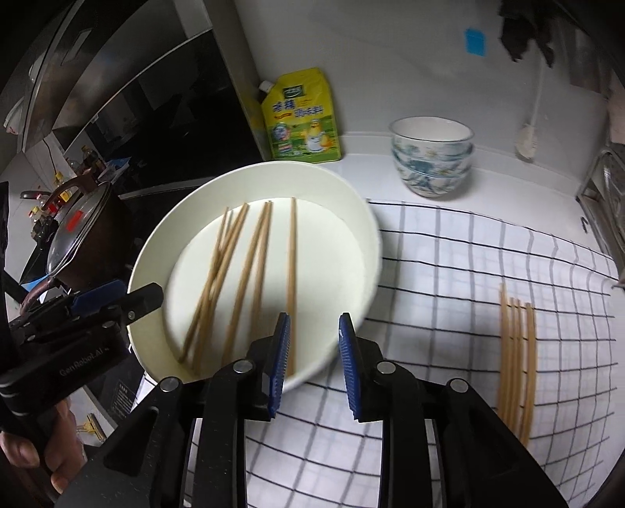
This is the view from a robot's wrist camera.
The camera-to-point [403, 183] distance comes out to thirty-five centimetres.
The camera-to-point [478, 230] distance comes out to twenty-five centimetres.
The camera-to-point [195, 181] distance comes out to forty-seven centimetres.
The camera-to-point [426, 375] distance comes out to twenty centimetres.
